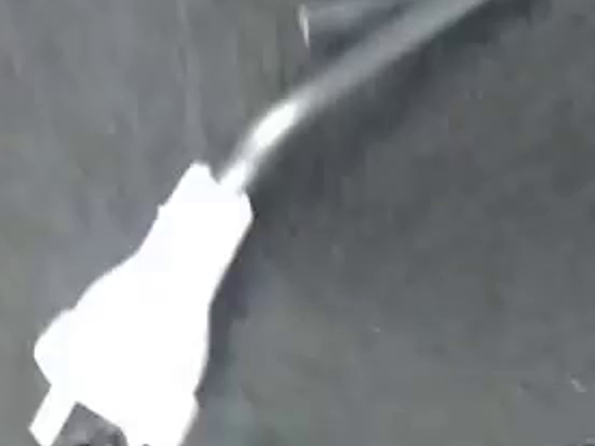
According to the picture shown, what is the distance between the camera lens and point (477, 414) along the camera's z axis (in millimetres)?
155

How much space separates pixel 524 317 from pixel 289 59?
0.170ft

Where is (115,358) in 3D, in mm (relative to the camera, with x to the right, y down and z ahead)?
(-27, 20, 142)

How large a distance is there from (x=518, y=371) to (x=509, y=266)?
1.7 cm

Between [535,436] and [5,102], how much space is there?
9.6cm

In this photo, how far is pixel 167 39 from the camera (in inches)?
5.60

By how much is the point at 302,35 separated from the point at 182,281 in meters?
0.039

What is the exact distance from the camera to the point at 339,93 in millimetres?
143

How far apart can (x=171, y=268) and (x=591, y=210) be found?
0.061 metres

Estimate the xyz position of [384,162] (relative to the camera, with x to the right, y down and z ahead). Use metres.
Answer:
(0.012, -0.009, 0.145)

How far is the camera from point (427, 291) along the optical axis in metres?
0.150

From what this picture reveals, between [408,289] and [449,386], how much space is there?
0.056ft

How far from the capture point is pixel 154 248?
0.146 m

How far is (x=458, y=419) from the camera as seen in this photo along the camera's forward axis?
155 millimetres

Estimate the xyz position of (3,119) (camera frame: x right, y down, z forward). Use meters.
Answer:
(-0.044, -0.016, 0.146)

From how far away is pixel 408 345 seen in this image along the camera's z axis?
0.152m

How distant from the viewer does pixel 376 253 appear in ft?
0.488

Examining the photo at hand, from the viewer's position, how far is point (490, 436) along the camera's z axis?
6.11 inches
